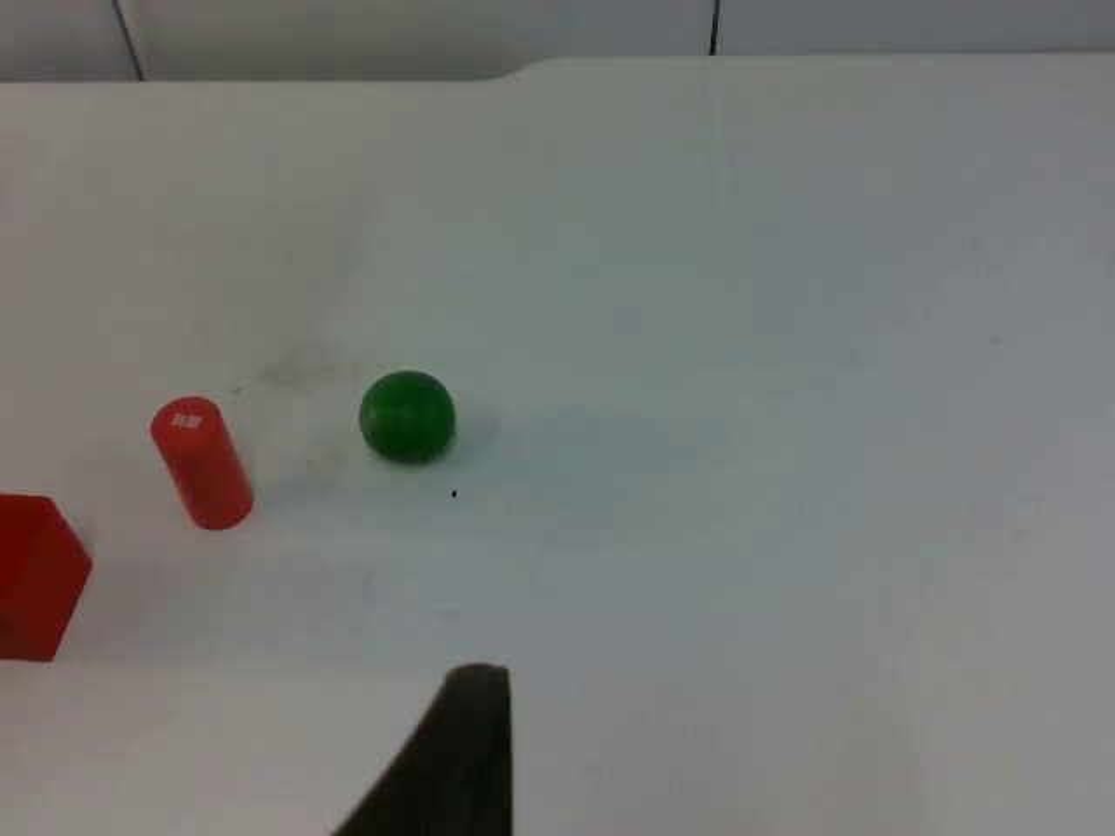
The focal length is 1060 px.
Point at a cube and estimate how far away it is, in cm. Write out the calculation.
Position in the image: (37, 575)
Opposite edges: (46, 497), (46, 660)
Size in the image = 660 − 497 = 163 px
True size ≈ 6.6 cm
Depth = focal length × true size / size in the image = 1060 × 6.6 / 163 = 42.9 cm
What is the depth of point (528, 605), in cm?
44.7
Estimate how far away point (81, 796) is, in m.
0.40
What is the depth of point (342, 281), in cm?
58.2
